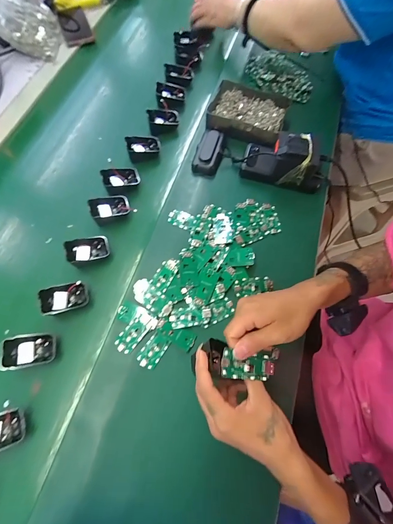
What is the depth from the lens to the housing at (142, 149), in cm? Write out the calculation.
Opposite edges: (127, 149), (160, 149)
True size parallel to the image plane: about 6.8 cm
Size in pixels = 160 - 127 = 33 px
Focal length: about 270 px
Depth = focal length * true size / size in pixels = 270 * 6.8 / 33 = 55.6 cm
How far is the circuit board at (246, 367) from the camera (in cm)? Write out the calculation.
Opposite edges: (220, 363), (274, 366)
True size parallel to the image plane: about 6.4 cm
Size in pixels = sqrt((274 - 220)^2 + (366 - 363)^2) = 54 px
Depth = focal length * true size / size in pixels = 270 * 6.4 / 54 = 32.0 cm
